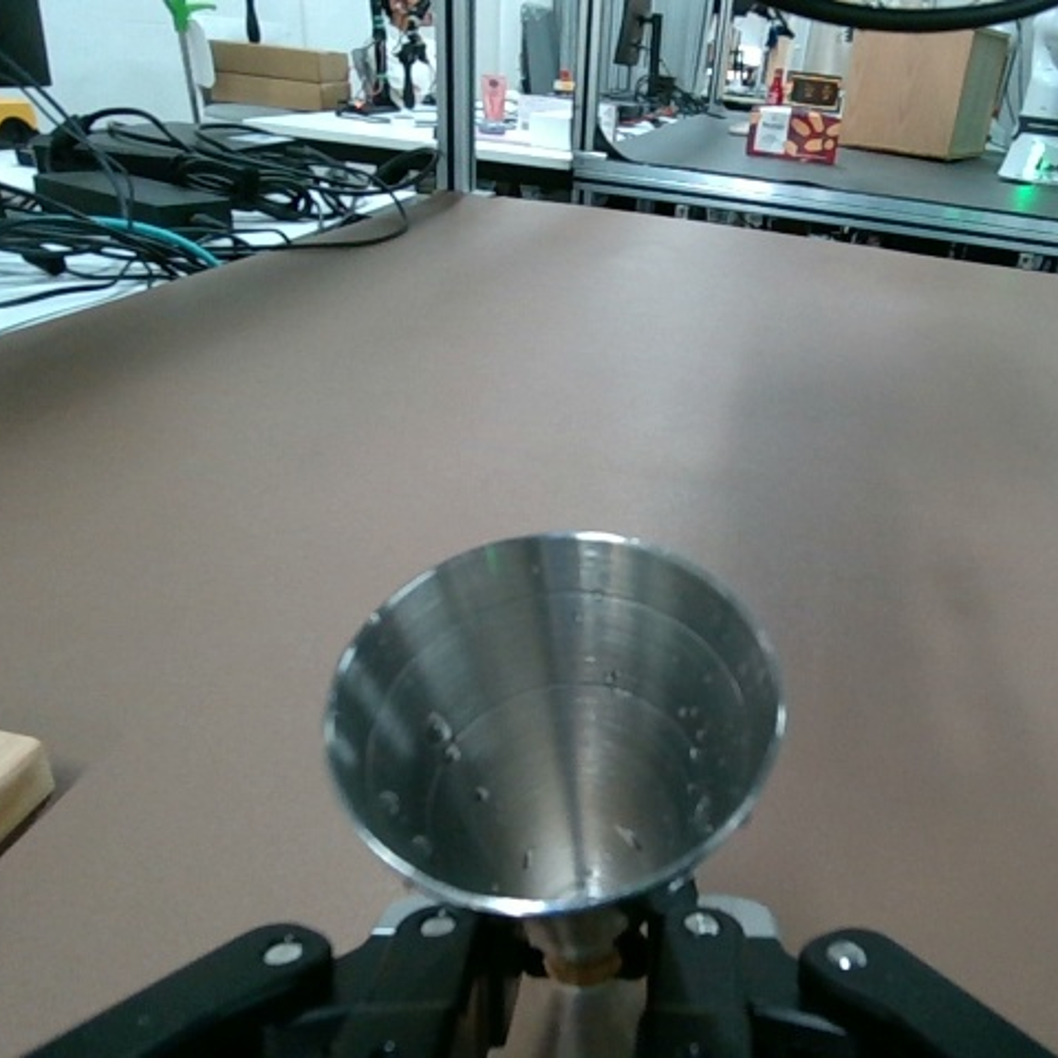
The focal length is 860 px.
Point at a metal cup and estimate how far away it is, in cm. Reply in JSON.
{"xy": [556, 717], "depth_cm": 12.9}
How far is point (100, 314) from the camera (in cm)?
58.5
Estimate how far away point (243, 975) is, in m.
0.104
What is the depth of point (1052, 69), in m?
2.040
